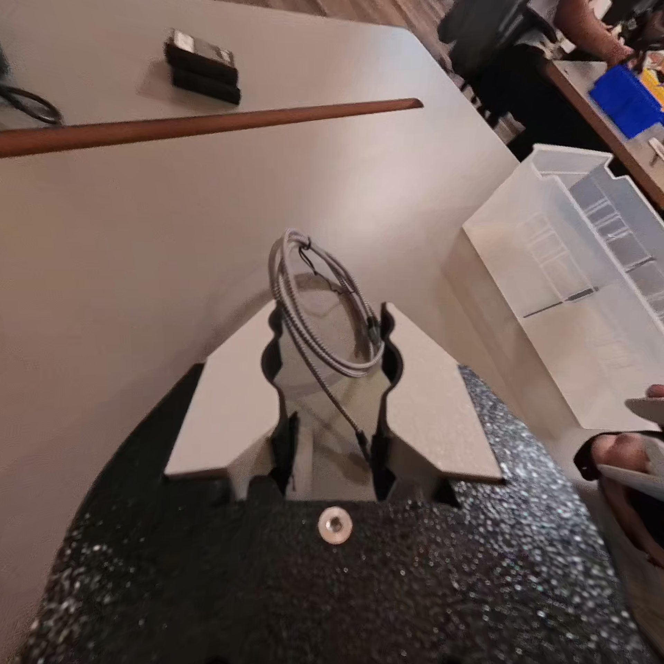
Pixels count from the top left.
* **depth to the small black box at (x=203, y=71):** 24.2 centimeters
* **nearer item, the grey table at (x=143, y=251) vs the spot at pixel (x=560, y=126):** The grey table at (x=143, y=251)
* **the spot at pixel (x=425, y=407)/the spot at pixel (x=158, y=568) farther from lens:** The spot at pixel (x=425, y=407)
